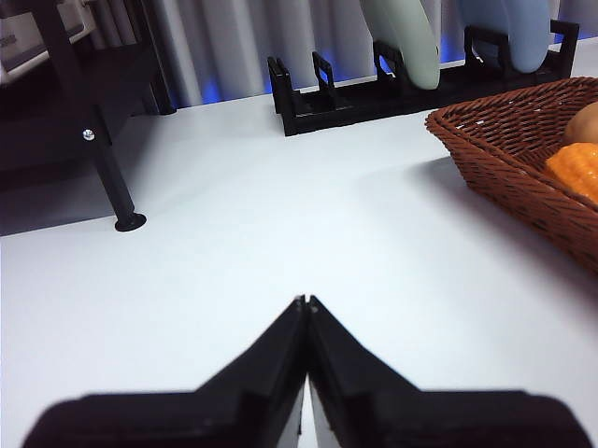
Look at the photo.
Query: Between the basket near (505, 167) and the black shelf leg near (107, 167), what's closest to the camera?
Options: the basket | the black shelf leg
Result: the basket
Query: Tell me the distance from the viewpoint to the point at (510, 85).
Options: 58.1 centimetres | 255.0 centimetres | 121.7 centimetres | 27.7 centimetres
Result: 58.1 centimetres
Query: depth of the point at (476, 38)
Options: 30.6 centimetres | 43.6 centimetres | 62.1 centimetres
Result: 62.1 centimetres
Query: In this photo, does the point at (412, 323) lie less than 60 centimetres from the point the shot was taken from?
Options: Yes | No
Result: Yes
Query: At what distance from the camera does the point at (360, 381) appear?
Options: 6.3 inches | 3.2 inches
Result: 3.2 inches
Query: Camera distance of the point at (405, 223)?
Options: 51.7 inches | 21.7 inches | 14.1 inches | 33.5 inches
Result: 14.1 inches
